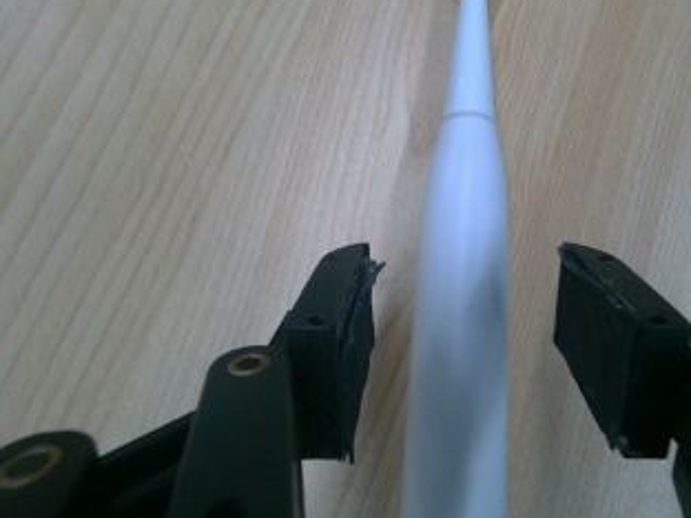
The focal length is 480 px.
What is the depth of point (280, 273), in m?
0.140
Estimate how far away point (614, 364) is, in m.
0.078
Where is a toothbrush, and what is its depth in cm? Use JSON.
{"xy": [457, 415], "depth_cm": 10.7}
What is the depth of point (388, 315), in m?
0.139
